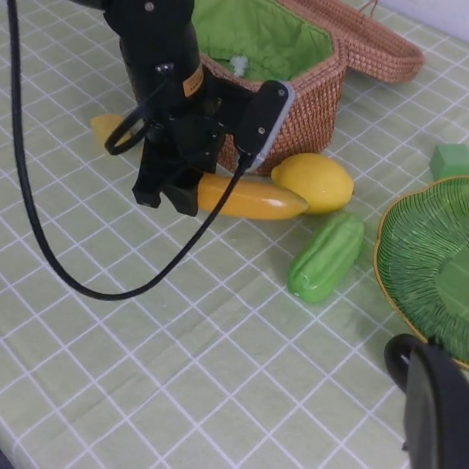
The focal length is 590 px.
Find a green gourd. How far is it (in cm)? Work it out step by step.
Position in the image: (321, 264)
Edges: (296, 296), (359, 218)
Size in pixels = sqrt((359 - 296)^2 + (296 - 218)^2) = 100 px
Physical size: about 10.5 cm
Distance = focal length * physical size / size in pixels = 590 * 10.5 / 100 = 62.0 cm
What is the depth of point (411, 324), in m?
0.53
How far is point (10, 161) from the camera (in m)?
0.72
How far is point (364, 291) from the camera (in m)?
0.60
